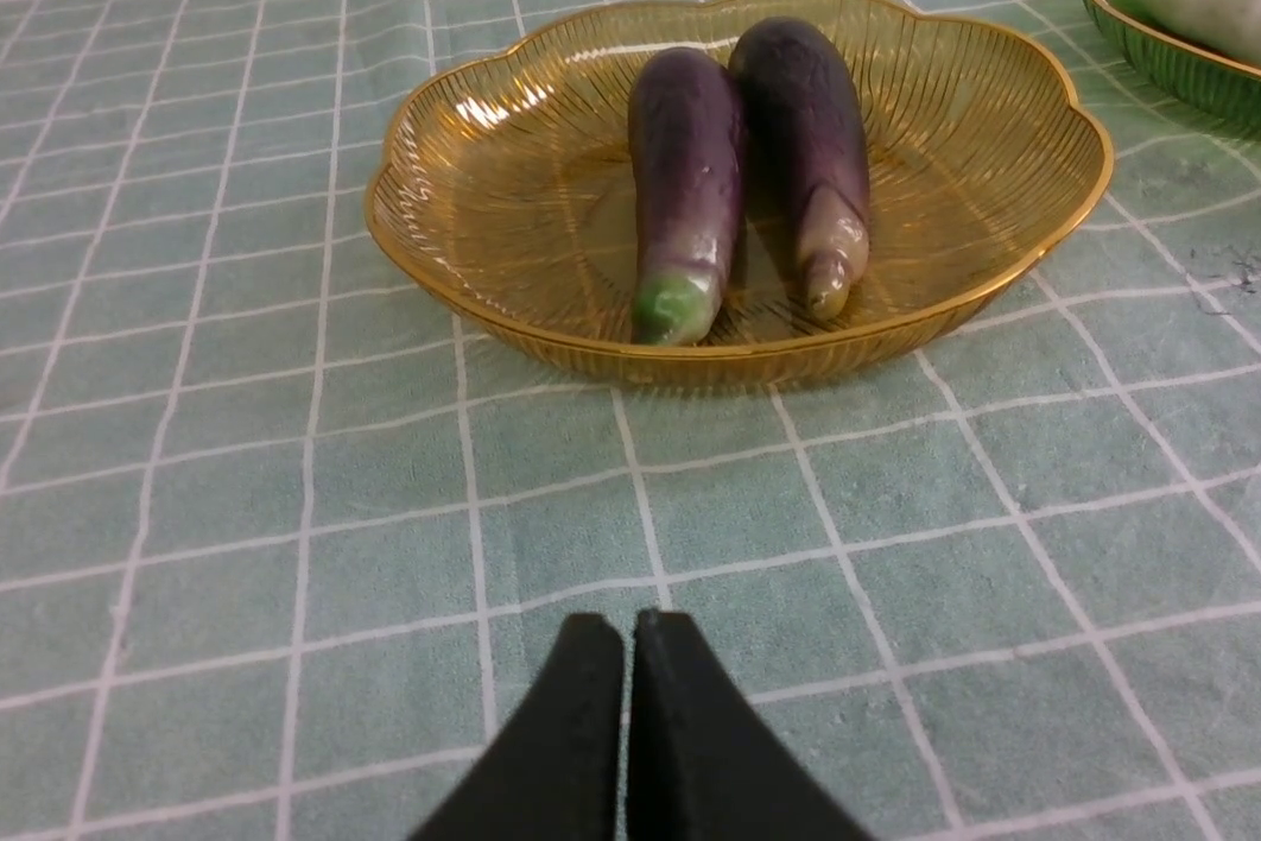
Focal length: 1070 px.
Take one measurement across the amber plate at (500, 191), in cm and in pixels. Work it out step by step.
Actual size ~ 23.6 cm
Opposite edges: (367, 218), (1113, 160)
Size in pixels = sqrt((1113 - 367)**2 + (218 - 160)**2) = 748 px
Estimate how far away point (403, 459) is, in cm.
32.3
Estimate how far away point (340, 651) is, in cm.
27.4
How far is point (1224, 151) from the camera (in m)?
0.39
